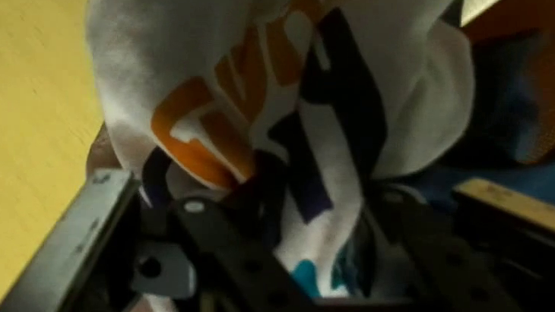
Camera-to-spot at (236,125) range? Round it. about 0.16 m
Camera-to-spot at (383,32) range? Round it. about 0.16 m
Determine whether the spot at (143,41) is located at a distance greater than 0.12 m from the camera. yes
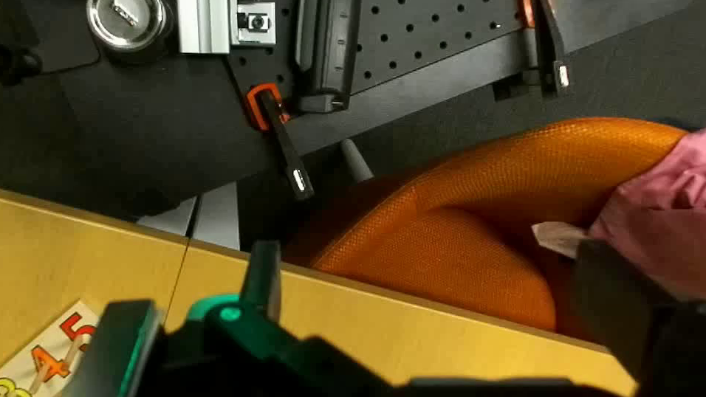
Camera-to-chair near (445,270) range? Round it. about 0.88 m
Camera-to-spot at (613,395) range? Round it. about 0.10 m
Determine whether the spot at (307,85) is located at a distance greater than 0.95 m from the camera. no
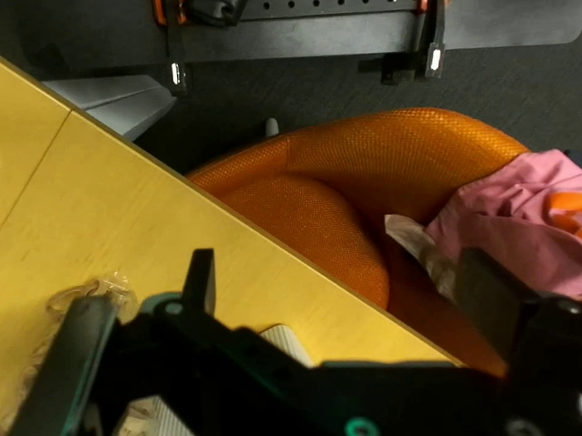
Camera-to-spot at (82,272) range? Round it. about 0.53 m
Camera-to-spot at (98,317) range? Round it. about 0.10 m
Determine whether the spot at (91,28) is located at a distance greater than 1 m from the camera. no
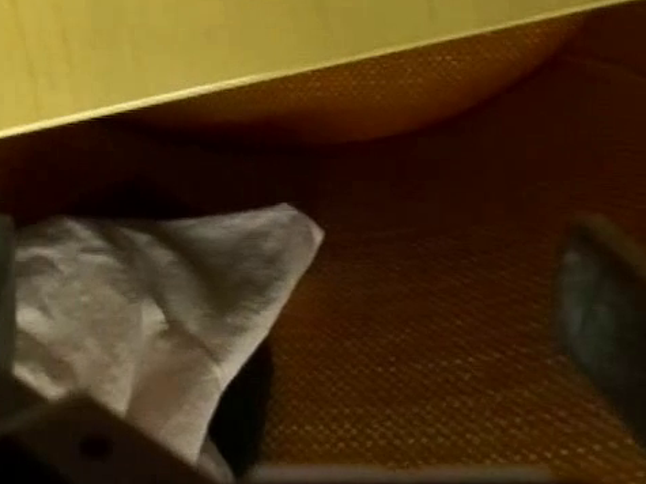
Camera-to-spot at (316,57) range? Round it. about 0.37 m
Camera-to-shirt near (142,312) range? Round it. about 0.45 m
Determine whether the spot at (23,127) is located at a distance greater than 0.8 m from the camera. no
